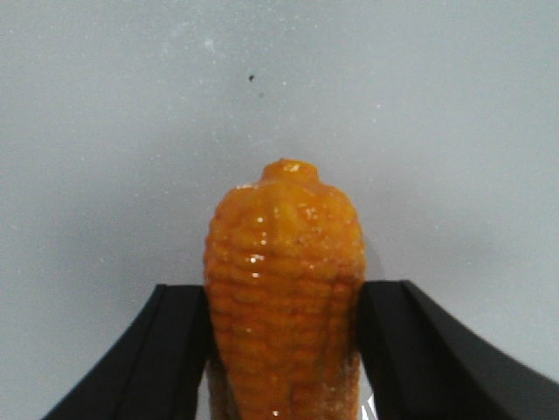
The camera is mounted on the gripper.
[INFO] deeper object, point (x=122, y=363) vs point (x=182, y=45): point (x=182, y=45)
[INFO] sensor-to-point (x=415, y=291) distance: 10.2 cm
[INFO] estimated depth of point (x=188, y=106): 15.5 cm
[INFO] 3D dist point (x=188, y=106) to point (x=122, y=363): 9.8 cm
[INFO] point (x=25, y=320) depth: 16.2 cm
[INFO] dist point (x=25, y=320) to point (x=315, y=110): 13.2 cm
